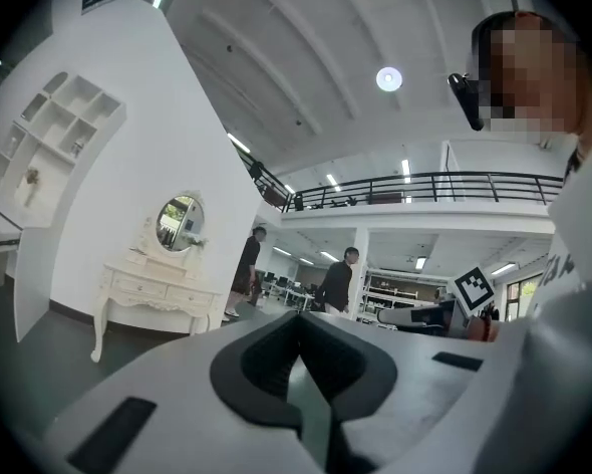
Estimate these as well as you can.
pixel column 336, row 185 z-depth: 13.5 ft.
straight-line distance pixel column 323, row 114 to pixel column 381, row 222: 14.7 ft.
pixel column 351, row 304 z distance from camera: 8.1 ft.
pixel column 355, row 198 distance from lens: 12.7 ft.
d_depth(pixel column 219, row 109, pixel column 381, row 222): 6.6 ft.
